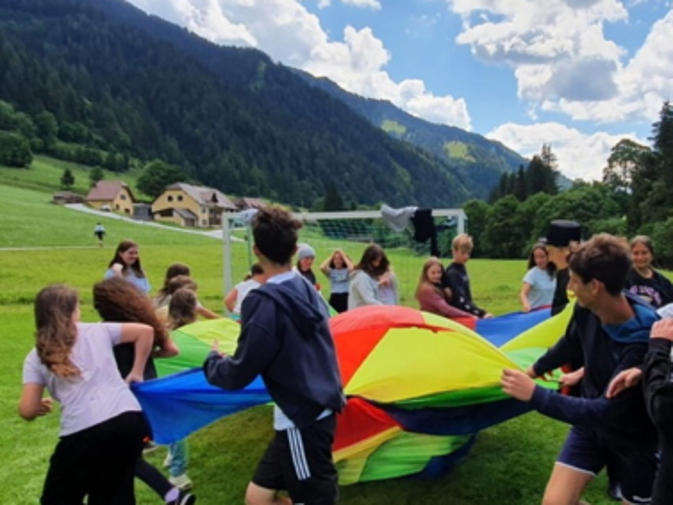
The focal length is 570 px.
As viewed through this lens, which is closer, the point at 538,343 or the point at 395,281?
the point at 538,343

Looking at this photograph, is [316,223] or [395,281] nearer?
[395,281]

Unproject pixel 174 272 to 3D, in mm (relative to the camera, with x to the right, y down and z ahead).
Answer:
(-1630, 216, 6266)

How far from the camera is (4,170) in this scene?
83.1 metres

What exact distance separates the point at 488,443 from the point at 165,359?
2993mm

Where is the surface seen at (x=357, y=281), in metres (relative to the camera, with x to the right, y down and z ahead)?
(0.31, 0.37, 7.26)

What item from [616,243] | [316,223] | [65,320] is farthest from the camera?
[316,223]

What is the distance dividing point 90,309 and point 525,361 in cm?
1399

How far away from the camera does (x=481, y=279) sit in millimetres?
27690

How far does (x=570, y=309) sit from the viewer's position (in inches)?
170

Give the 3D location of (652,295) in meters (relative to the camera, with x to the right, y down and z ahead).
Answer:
(2.55, 0.34, 4.30)

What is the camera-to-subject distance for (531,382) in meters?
2.44

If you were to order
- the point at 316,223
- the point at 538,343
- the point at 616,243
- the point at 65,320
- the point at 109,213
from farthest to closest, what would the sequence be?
the point at 109,213 → the point at 316,223 → the point at 538,343 → the point at 65,320 → the point at 616,243

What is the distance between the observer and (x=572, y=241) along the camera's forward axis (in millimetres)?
5063

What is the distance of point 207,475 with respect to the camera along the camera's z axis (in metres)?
4.88

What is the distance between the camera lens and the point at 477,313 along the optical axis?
677 cm

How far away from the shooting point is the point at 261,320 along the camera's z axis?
2.67 metres

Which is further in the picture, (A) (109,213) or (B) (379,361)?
(A) (109,213)

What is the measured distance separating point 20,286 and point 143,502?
19.3 m

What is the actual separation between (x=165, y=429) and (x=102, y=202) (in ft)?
265

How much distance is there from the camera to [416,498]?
165 inches

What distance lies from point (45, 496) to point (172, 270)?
337 centimetres

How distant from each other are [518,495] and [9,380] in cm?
723
